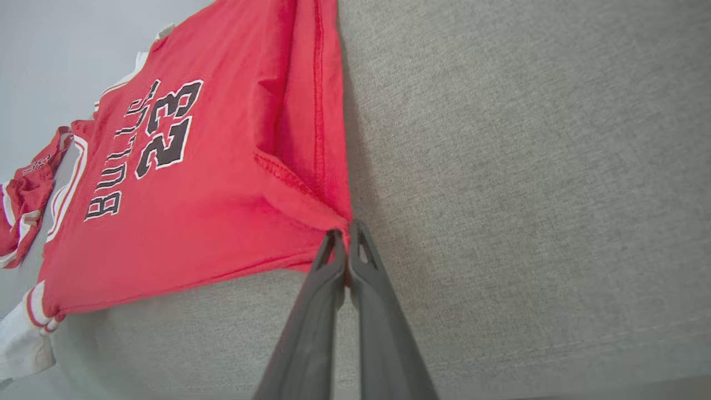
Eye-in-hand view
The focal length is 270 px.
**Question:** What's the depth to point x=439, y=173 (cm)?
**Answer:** Close to 14 cm.

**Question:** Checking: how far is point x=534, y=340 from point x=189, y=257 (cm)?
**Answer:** My estimate is 21 cm.

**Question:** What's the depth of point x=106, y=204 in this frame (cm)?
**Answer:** Looks like 26 cm.

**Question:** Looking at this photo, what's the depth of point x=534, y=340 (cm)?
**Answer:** Close to 12 cm.

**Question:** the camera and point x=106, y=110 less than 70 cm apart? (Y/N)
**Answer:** Y

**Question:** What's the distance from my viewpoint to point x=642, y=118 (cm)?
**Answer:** Somewhere near 11 cm.

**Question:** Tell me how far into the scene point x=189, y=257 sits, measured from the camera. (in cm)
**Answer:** Point x=189, y=257 sits about 19 cm away.

